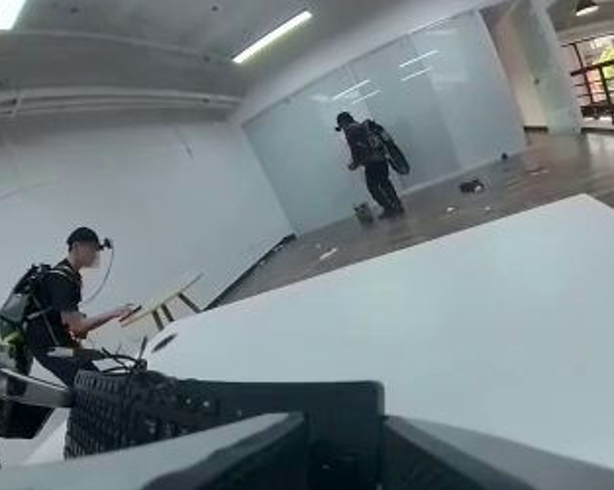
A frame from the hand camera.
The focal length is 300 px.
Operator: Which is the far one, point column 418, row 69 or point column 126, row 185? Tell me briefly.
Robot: The farther one is point column 418, row 69.
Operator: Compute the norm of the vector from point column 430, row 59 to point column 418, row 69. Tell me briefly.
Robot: roughly 0.21 m
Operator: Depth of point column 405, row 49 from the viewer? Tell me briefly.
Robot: Estimated at 3.63 m.
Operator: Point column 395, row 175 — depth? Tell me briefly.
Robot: That's 4.24 m.
